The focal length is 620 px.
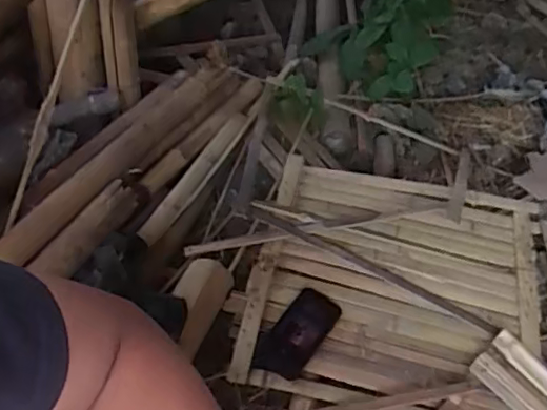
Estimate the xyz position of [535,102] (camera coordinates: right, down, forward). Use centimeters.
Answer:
(72.6, -28.3, 174.2)

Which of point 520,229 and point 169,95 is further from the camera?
point 169,95

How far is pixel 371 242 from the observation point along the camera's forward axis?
3.810 feet

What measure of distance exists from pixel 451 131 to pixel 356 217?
2.087ft

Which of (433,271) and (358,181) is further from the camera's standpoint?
(358,181)

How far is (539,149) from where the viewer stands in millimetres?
1627

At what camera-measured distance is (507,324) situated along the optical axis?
1100mm

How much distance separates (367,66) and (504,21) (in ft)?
2.67

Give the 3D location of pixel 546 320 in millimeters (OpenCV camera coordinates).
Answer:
(519, 219, 1196)

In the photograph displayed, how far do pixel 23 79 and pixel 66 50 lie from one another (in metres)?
0.11

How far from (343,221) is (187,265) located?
0.30 meters

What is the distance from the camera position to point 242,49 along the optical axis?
170.4 cm

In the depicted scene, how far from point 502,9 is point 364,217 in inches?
58.25

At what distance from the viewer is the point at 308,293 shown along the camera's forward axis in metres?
1.09

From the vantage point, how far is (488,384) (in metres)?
1.00

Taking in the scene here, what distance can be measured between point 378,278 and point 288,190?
254mm

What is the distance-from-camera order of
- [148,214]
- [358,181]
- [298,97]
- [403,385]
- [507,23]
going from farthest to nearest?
[507,23] > [298,97] > [358,181] > [148,214] > [403,385]

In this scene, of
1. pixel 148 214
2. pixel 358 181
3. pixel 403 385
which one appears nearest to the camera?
pixel 403 385

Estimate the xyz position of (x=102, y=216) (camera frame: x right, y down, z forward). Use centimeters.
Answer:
(-30.4, 2.0, 109.8)

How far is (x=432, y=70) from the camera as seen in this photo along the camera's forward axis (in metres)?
1.96

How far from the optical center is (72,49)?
1.30 meters

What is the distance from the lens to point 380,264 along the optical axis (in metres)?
1.15

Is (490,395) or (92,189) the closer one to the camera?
(490,395)
